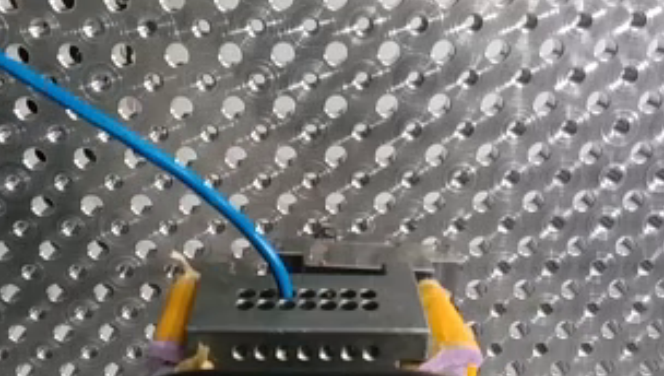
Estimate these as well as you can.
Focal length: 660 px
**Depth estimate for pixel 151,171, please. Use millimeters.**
Relative to the camera, pixel 151,171 sits at a depth of 259 millimeters.

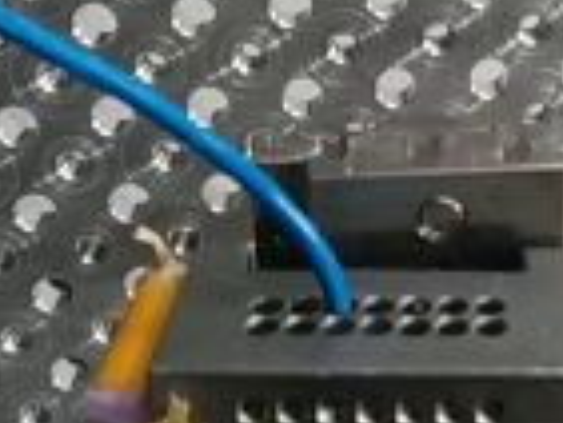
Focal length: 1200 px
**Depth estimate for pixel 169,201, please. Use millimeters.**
Relative to the camera, pixel 169,201 sits at a depth of 265 millimeters.

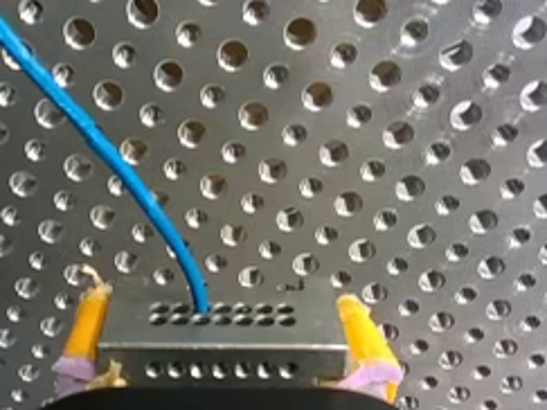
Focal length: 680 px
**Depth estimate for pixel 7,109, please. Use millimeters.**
Relative to the camera, pixel 7,109 sits at a depth of 201 millimeters.

